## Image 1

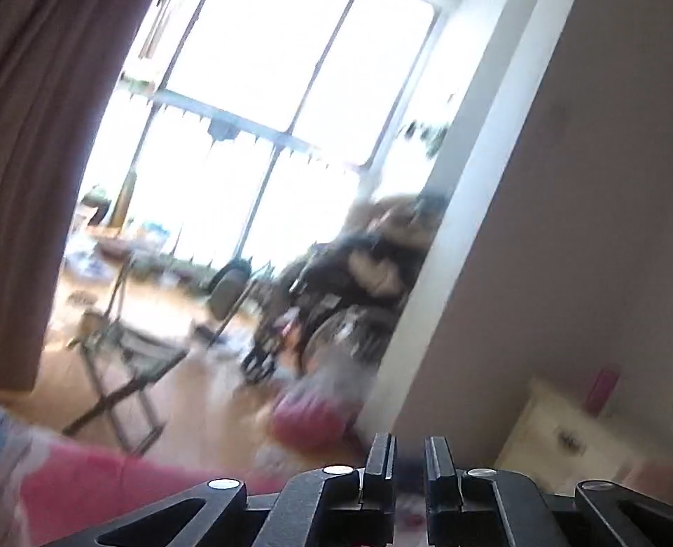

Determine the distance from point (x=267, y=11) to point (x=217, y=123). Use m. 0.72
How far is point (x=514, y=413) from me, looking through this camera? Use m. 1.61
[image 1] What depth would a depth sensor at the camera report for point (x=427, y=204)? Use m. 1.97
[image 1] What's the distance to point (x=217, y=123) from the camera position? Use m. 2.74
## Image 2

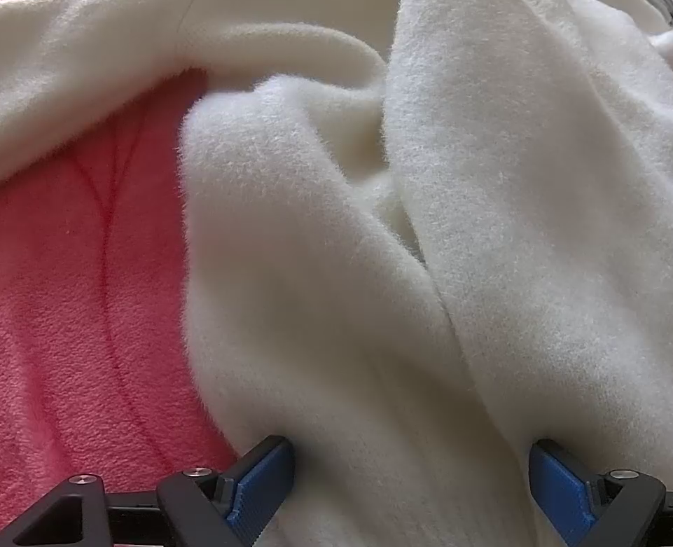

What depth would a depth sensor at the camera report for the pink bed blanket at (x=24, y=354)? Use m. 0.16
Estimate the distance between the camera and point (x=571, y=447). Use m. 0.13
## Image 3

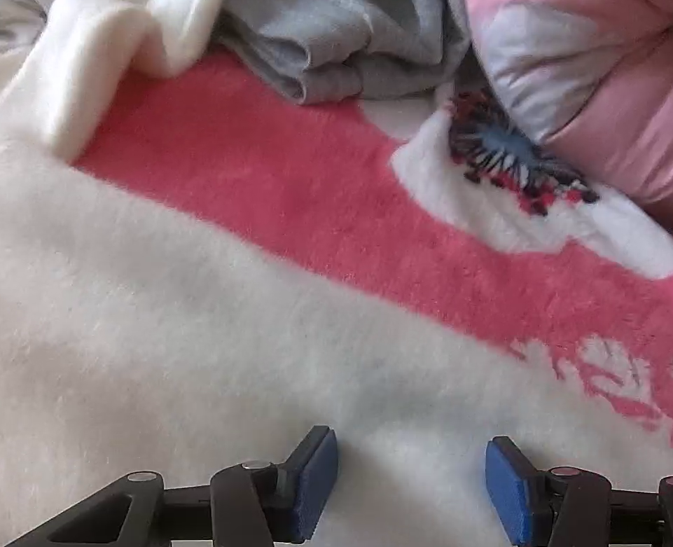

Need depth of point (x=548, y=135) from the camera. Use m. 0.25
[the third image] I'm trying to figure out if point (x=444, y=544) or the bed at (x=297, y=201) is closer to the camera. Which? point (x=444, y=544)
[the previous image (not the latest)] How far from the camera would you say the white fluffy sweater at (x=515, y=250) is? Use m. 0.14
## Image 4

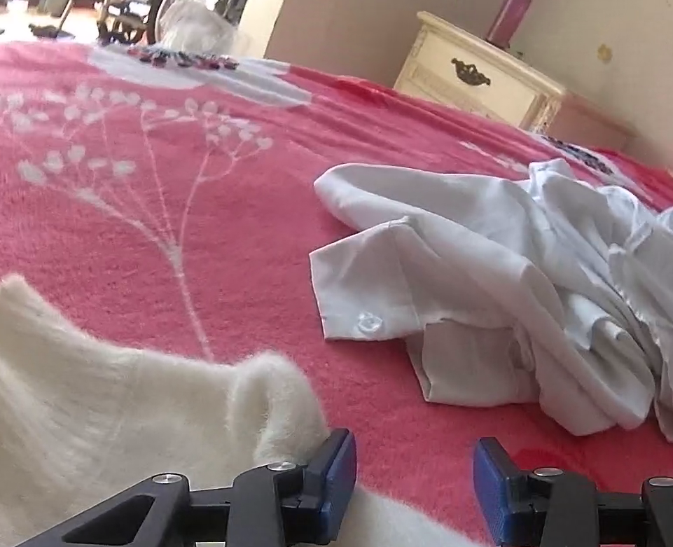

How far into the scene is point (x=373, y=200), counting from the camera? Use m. 0.24
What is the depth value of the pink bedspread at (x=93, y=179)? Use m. 0.23
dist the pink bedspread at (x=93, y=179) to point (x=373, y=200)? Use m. 0.13
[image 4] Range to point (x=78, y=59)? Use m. 0.34
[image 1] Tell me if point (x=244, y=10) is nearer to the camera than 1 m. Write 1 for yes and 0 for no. 0
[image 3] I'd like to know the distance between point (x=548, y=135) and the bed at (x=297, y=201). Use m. 0.14
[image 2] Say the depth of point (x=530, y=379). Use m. 0.13
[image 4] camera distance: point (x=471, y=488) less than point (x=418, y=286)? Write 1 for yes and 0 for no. 1
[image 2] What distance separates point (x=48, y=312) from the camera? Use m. 0.17
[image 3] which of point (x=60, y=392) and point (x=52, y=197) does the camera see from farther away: point (x=52, y=197)
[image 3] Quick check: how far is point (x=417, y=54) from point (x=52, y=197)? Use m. 0.21
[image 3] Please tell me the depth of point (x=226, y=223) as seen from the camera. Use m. 0.20
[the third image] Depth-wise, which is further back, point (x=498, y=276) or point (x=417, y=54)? point (x=417, y=54)
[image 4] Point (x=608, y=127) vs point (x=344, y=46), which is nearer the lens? point (x=608, y=127)
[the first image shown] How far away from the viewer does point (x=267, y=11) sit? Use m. 2.72
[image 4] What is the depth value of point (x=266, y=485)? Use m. 0.09
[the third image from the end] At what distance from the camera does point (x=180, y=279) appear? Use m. 0.18
